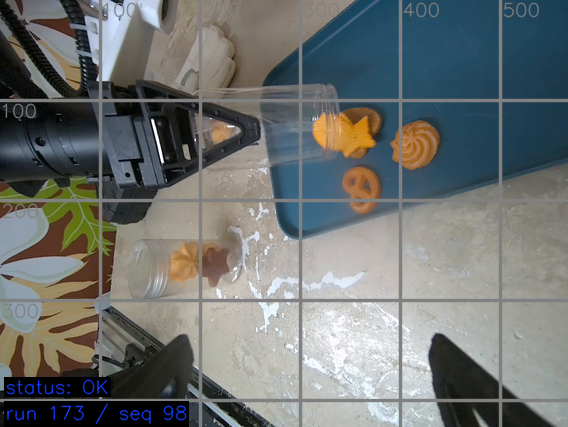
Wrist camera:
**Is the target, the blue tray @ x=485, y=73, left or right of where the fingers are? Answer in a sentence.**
Aligning the TCP with the blue tray @ x=485, y=73 requires a shift to the right.

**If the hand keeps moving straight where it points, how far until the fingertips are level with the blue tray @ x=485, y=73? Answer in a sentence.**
The blue tray @ x=485, y=73 lies ahead of the gripper tips, along the gripper axis, by 6.5 inches.

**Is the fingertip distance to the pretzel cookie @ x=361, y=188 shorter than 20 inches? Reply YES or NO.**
YES

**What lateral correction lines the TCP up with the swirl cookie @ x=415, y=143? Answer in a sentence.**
Taken left-right from the claw, the swirl cookie @ x=415, y=143 is located 3.7 inches to the right.

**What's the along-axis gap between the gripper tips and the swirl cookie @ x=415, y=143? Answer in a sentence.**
Depth-wise, along the approach, the swirl cookie @ x=415, y=143 lies in front of the fingers by 6.2 inches.

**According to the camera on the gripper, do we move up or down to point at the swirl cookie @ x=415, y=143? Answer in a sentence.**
In the wrist camera frame, the gripper points at the swirl cookie @ x=415, y=143 by going up.

